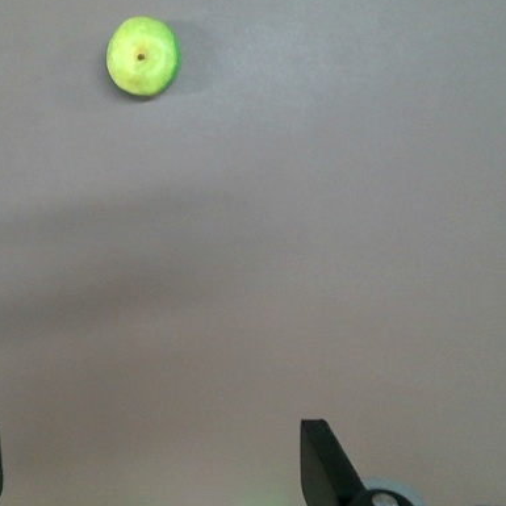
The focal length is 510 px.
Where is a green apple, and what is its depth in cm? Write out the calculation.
Location: (142, 55)
Edge pixels: (131, 92), (155, 20)
Span in pixels = √((155 − 131)² + (92 − 20)²) = 76 px
Actual span ≈ 7.6 cm
Depth = focal length × actual span ÷ span in pixels = 510 × 7.6 ÷ 76 = 51.0 cm
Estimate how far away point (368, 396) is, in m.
0.673
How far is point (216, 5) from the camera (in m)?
0.564
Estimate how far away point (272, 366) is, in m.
0.664
